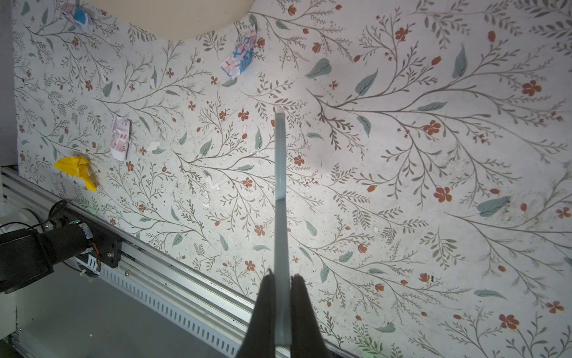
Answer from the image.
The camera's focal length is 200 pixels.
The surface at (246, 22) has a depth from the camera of 27.8 centimeters.
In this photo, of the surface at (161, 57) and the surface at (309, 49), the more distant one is the surface at (161, 57).
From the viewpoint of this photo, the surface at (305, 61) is 26.3 centimeters away.
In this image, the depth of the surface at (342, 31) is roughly 24.6 centimeters.
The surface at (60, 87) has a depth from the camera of 40.5 centimeters.
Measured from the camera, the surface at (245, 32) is 28.0 centimeters away.
